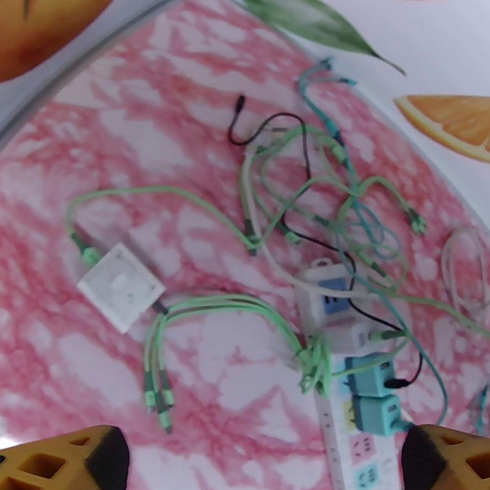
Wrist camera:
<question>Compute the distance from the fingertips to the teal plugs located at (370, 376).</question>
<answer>Approx. 10.2 inches</answer>
